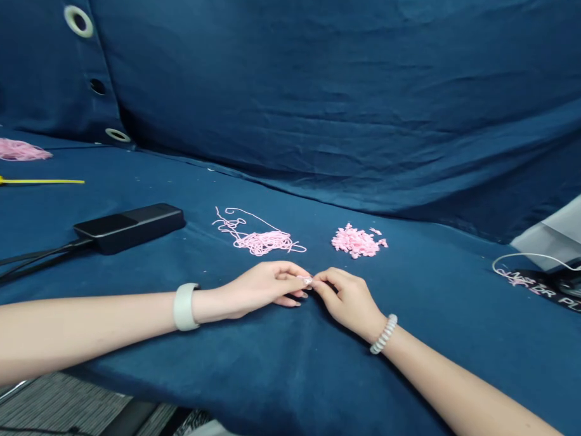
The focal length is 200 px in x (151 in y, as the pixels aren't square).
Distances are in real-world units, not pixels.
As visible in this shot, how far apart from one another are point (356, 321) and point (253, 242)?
247 mm

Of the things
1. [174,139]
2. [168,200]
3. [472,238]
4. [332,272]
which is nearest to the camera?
[332,272]

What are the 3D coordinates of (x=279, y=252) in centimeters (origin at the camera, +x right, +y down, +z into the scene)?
(-2.0, 8.9, 39.1)

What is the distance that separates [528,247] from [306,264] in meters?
0.736

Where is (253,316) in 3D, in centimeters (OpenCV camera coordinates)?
(-4.7, 17.0, 26.2)

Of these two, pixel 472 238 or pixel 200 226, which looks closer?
pixel 200 226

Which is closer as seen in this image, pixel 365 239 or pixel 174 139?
pixel 365 239

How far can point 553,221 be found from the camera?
48.9 cm

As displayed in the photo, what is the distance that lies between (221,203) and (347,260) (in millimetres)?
363

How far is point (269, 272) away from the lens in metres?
0.267

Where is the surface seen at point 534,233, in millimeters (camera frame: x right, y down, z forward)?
(748, 63, 531)

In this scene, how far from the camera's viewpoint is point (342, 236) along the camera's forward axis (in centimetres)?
45.8

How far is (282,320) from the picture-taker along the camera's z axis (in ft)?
0.846

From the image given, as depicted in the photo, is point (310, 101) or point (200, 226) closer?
point (200, 226)

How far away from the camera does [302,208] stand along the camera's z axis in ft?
1.961

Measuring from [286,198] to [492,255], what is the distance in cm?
66.1

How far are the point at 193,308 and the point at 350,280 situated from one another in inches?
7.26

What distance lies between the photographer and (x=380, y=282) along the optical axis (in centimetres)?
36.0

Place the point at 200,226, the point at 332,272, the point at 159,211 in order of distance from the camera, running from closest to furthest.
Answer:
the point at 332,272
the point at 159,211
the point at 200,226

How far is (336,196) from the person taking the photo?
0.672 m

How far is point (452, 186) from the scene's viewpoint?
21.03 inches

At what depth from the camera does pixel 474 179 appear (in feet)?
1.659

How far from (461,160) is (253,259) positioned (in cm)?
61.6
